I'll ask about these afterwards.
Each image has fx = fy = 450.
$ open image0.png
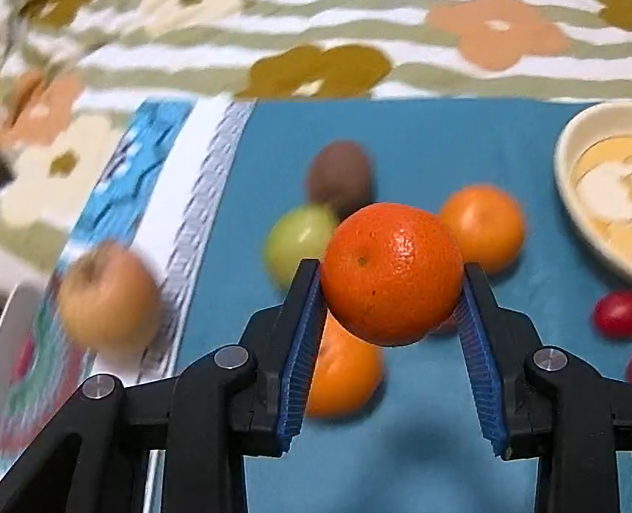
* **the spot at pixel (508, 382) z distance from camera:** 72 mm
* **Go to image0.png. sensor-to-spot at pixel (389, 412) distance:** 250 mm
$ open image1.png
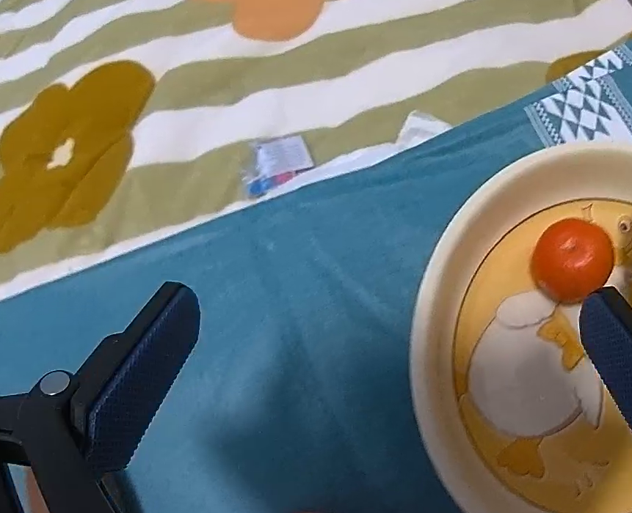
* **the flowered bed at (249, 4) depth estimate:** 541 mm
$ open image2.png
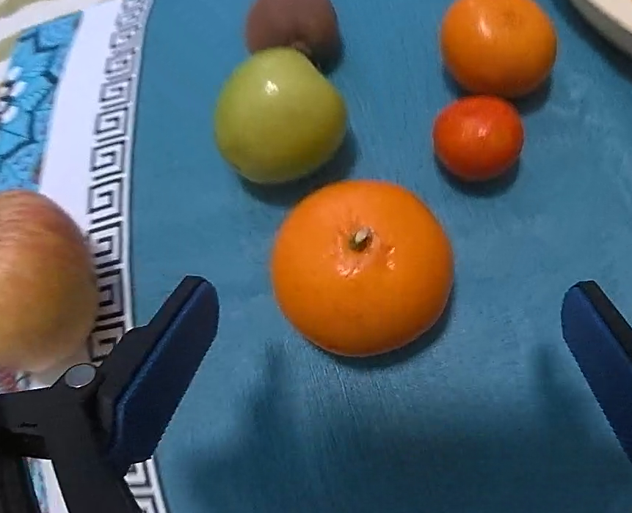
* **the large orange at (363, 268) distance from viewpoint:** 132 mm
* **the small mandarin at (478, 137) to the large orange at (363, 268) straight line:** 75 mm
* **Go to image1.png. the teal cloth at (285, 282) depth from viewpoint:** 211 mm
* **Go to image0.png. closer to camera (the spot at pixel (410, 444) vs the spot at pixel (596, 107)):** The spot at pixel (410, 444)
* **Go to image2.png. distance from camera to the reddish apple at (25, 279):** 137 mm
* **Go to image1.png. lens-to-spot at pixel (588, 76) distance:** 247 mm
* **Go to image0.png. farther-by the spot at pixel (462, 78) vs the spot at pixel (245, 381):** 606 mm
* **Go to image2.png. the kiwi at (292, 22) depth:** 196 mm
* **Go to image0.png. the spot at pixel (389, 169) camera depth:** 348 mm
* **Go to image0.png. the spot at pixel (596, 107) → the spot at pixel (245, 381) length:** 364 mm
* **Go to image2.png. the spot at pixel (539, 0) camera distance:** 224 mm
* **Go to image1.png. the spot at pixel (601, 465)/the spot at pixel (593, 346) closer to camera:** The spot at pixel (593, 346)
